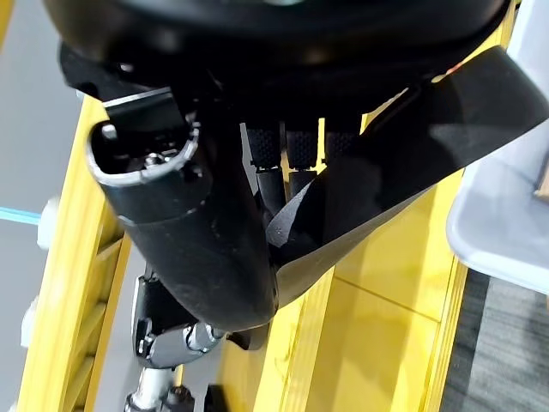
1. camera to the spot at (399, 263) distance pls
~74 cm
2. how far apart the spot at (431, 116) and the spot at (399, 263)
~75 cm
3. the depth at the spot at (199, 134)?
~6 cm
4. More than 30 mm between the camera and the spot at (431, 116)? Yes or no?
yes
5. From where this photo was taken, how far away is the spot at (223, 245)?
~7 cm
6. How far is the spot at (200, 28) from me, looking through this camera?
~4 cm
